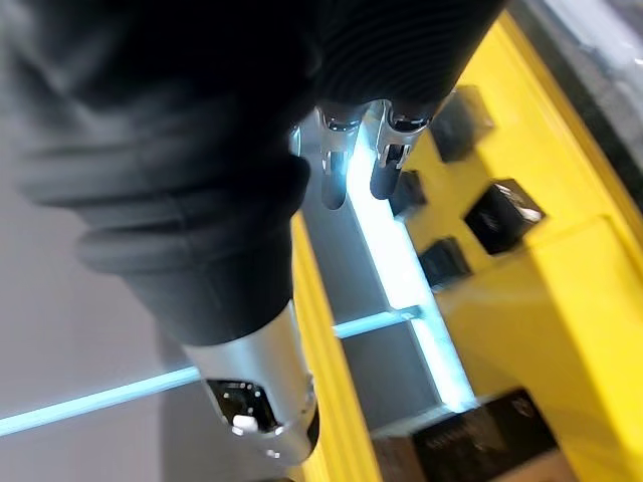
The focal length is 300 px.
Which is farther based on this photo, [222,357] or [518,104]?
[518,104]

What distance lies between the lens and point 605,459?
456 mm

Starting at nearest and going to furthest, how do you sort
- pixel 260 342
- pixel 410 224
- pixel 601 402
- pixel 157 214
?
pixel 157 214 → pixel 260 342 → pixel 601 402 → pixel 410 224

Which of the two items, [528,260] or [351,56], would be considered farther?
[528,260]

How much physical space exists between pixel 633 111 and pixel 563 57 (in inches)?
6.55

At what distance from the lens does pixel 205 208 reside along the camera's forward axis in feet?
0.184

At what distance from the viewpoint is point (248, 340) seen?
0.268 ft

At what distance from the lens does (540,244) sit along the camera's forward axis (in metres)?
0.488

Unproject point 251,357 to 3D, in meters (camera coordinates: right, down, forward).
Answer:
(-0.017, 0.030, 0.086)

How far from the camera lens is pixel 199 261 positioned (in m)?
0.062

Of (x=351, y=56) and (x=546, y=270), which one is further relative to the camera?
(x=546, y=270)

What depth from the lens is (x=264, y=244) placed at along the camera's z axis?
6.7cm

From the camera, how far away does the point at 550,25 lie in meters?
0.574

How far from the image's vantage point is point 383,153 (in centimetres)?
17.0

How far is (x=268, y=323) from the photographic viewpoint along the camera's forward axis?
82mm

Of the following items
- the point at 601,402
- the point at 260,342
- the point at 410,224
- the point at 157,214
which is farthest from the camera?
the point at 410,224

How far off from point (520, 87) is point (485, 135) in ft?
0.268

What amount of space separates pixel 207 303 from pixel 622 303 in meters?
0.553

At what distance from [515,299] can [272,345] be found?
60.0cm

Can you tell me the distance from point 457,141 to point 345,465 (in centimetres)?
56.3

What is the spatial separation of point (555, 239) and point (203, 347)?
0.556 m

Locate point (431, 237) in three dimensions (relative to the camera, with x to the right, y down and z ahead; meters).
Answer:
(0.282, -0.034, 0.726)

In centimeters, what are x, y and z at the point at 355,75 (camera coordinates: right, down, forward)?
(1.1, -4.4, 7.7)
